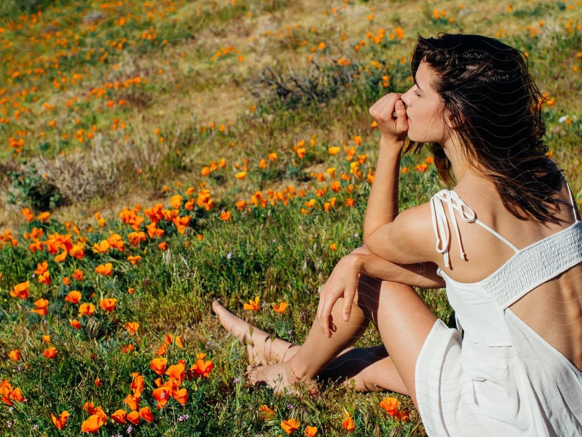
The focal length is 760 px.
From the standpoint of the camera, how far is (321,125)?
21.1 feet

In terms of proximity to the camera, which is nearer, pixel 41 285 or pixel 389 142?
pixel 389 142

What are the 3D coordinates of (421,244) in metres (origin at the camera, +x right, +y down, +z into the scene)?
(0.42, 0.08, 2.49)

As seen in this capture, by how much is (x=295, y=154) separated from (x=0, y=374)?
307 cm

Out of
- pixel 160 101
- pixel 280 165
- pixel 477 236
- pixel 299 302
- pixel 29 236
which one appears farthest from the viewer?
pixel 160 101

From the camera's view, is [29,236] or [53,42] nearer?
[29,236]

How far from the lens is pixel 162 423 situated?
276cm

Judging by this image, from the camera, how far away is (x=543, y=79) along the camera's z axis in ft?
21.0

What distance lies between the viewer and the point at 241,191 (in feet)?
17.9

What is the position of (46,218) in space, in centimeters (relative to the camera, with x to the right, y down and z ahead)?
(-154, 0, 479)

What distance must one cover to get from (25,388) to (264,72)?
4868 millimetres

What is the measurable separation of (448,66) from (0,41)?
12716 millimetres

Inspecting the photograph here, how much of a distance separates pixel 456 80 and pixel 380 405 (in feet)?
4.18

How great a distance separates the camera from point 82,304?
11.6 feet

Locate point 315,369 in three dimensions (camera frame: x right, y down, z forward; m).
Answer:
(0.10, 0.60, 3.04)

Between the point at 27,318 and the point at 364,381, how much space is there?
1.79m

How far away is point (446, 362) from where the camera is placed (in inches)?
101

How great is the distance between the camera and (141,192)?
5964 millimetres

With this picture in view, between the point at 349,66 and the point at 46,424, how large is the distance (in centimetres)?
494

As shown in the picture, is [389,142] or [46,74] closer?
[389,142]

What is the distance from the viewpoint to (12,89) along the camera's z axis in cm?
1076

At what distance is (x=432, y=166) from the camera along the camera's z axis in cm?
475

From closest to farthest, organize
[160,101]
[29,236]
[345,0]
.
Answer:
[29,236]
[160,101]
[345,0]
